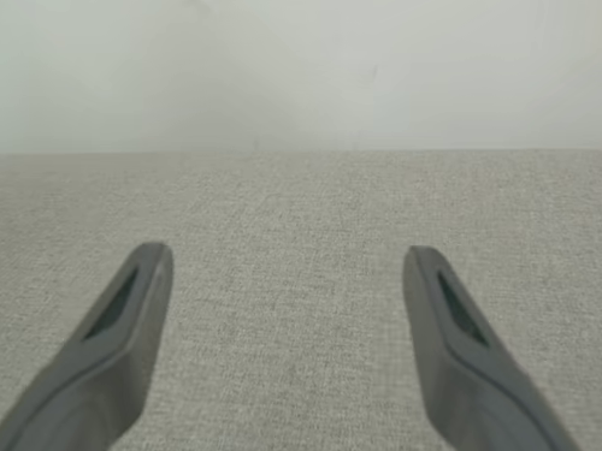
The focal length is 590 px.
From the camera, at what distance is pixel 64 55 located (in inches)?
22.91

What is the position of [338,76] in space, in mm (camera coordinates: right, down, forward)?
(34, -137, 537)

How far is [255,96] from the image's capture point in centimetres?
56.5

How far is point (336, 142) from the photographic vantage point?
1.893 ft

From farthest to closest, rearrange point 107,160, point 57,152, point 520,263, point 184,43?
point 57,152, point 184,43, point 107,160, point 520,263

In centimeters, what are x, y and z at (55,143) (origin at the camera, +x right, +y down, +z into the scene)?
(-27.0, -9.0, 64.6)

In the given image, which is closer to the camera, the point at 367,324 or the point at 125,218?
the point at 367,324

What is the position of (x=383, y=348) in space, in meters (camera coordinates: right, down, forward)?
(0.030, 0.044, 0.222)

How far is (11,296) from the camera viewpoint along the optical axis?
0.904 feet

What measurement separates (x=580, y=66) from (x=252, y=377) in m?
0.415

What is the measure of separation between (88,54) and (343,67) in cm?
25.5

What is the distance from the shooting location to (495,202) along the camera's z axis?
30.6cm

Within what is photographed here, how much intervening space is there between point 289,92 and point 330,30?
0.072 m

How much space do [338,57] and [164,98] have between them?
0.182 metres

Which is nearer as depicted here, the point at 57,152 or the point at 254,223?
the point at 254,223

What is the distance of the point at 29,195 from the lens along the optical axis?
37.0 centimetres

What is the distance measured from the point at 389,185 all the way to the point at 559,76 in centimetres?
26.0

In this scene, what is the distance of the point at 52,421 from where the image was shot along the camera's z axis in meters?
0.072

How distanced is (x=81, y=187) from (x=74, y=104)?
0.914 feet

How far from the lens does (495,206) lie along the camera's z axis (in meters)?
0.301

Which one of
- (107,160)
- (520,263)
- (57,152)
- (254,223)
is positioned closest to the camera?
(520,263)

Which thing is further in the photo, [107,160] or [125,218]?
[107,160]

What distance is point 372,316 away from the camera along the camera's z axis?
0.237 meters
